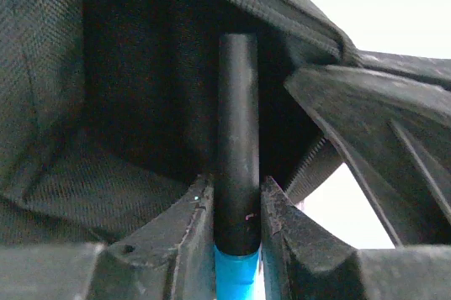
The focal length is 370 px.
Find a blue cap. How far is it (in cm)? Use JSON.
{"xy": [235, 268], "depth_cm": 12.2}
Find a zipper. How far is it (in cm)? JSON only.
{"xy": [262, 8], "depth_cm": 9.7}
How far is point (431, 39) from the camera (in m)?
0.554
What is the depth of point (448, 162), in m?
0.103
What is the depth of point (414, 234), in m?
0.120
